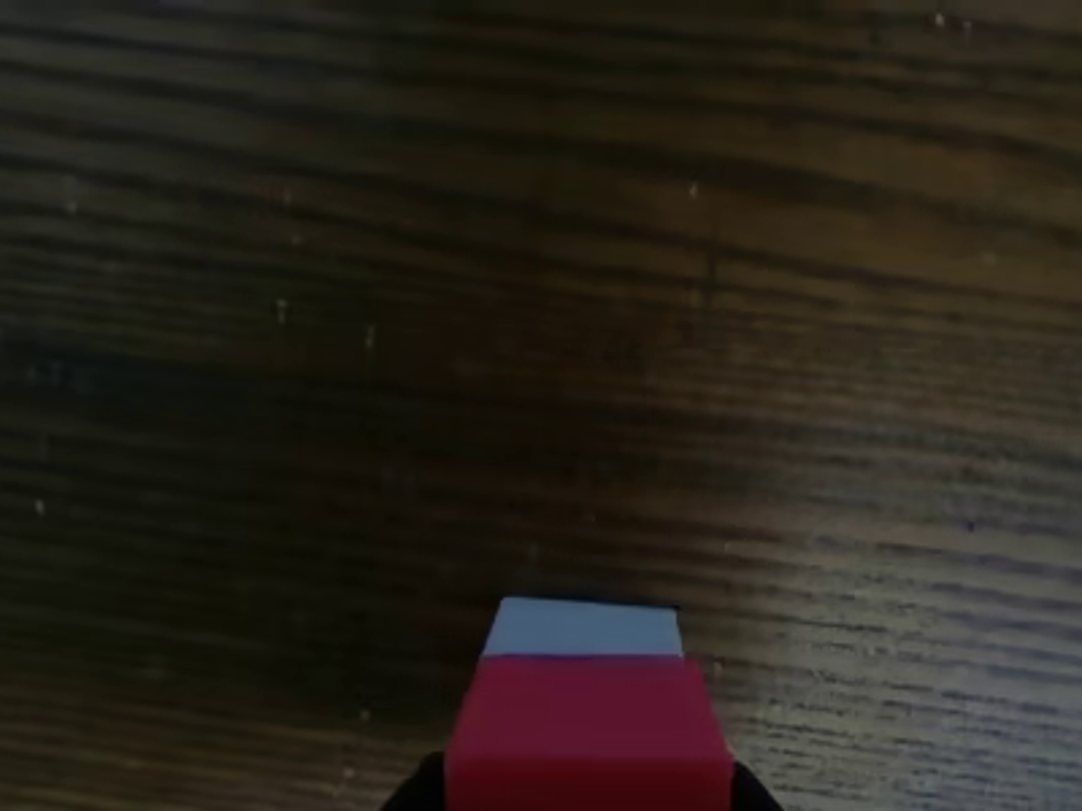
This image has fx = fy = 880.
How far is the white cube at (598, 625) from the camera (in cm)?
12.4
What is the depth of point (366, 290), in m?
0.124
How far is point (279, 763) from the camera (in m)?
0.137
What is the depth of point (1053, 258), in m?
0.121
